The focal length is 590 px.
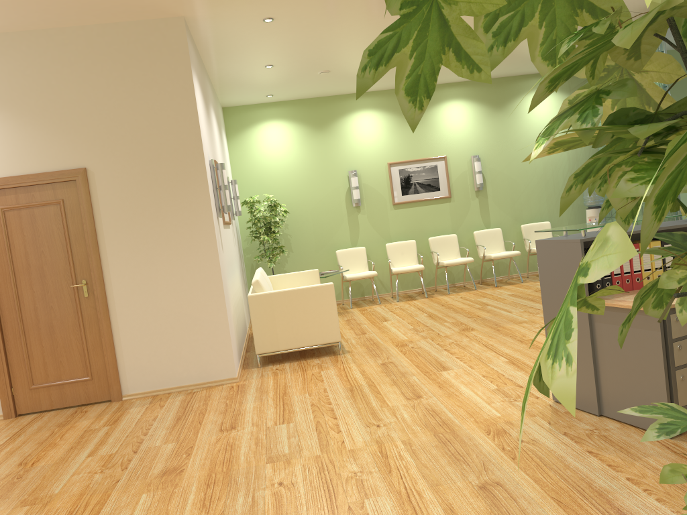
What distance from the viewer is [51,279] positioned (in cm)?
530

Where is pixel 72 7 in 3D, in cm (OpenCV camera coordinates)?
(-219, -202, 481)

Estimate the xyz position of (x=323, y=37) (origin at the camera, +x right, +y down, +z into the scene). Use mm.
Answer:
(-216, -2393, 6479)

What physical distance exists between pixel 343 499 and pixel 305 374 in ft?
8.40

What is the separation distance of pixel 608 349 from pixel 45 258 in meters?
4.60

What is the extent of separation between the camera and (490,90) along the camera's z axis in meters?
9.87

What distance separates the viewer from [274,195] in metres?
9.54

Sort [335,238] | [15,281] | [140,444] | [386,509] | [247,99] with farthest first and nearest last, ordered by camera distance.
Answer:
[335,238] → [247,99] → [15,281] → [140,444] → [386,509]

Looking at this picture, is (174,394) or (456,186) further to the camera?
(456,186)

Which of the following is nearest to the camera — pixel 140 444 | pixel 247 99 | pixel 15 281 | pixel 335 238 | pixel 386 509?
pixel 386 509

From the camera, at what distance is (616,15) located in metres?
0.45

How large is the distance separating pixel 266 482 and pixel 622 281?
2.42 meters

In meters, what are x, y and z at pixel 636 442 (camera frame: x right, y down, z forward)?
(1.56, 0.98, 3.16)

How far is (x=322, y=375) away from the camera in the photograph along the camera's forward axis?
5.35m

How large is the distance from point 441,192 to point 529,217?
1.58m

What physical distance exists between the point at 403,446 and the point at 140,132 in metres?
3.60

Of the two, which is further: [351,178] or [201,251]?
[351,178]

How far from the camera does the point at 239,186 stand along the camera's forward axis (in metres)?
9.47

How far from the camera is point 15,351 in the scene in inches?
208

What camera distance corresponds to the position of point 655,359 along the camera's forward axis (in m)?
3.15

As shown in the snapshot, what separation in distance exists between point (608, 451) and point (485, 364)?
1.94 metres

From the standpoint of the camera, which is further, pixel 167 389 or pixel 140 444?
pixel 167 389

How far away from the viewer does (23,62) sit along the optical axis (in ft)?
17.0
